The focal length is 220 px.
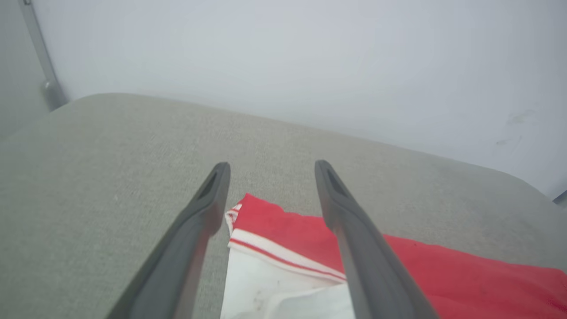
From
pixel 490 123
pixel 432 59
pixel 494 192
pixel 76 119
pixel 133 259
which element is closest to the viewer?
pixel 133 259

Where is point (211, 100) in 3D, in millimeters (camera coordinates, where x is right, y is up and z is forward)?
(-206, 148, 631)

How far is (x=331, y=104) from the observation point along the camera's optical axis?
0.628 metres

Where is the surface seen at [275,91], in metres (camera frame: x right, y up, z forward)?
(-0.020, 0.169, 0.608)

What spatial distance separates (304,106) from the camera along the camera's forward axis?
0.633 meters

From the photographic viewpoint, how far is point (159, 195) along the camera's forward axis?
24.1 cm

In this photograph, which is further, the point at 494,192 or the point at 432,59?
the point at 432,59

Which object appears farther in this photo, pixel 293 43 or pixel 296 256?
pixel 293 43

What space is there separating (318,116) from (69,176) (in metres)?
0.559

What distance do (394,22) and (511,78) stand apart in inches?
15.41

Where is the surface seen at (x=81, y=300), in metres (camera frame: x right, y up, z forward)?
(-0.154, -0.115, 0.155)

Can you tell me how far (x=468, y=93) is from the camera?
596 mm

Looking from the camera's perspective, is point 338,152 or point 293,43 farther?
point 293,43

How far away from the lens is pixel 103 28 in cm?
53.1

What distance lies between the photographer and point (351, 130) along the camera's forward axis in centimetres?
67.5

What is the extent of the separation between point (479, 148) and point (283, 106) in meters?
0.671

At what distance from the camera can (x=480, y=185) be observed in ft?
1.395

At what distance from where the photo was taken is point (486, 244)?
0.293 meters

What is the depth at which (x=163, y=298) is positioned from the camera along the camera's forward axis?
0.053 m

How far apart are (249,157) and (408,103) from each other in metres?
0.529

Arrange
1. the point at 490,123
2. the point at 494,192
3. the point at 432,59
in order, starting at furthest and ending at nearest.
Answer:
the point at 490,123 → the point at 432,59 → the point at 494,192

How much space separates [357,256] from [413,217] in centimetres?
29.8

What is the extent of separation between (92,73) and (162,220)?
2.113ft
